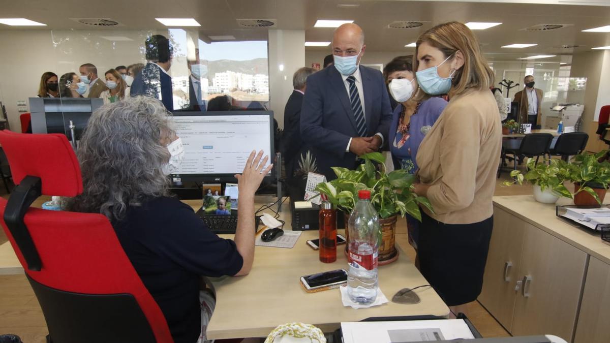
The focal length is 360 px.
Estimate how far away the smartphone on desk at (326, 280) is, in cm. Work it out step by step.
Opposite edges: (301, 285), (347, 276)
Real span ~ 15.3 cm
Span in the image = sqrt((347 - 301)**2 + (285 - 276)**2) = 47 px
Distance from the camera = focal length * real span / span in the image = 360 * 15.3 / 47 = 117.2 cm
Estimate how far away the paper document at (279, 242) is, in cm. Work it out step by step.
Opposite edges: (256, 237), (298, 239)
Real span ~ 17.9 cm
Span in the image = sqrt((298 - 256)**2 + (239 - 237)**2) = 42 px
Distance from the camera = focal length * real span / span in the image = 360 * 17.9 / 42 = 153.4 cm
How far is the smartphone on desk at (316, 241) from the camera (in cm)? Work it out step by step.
Opposite edges: (308, 246), (345, 237)
Real span ~ 15.3 cm
Span in the image = sqrt((345 - 308)**2 + (246 - 237)**2) = 38 px
Distance from the camera = focal length * real span / span in the image = 360 * 15.3 / 38 = 144.9 cm
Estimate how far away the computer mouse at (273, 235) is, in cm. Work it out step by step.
Opposite edges: (260, 238), (283, 230)
Real span ~ 10.3 cm
Span in the image = sqrt((283 - 260)**2 + (238 - 230)**2) = 24 px
Distance from the camera = focal length * real span / span in the image = 360 * 10.3 / 24 = 154.5 cm
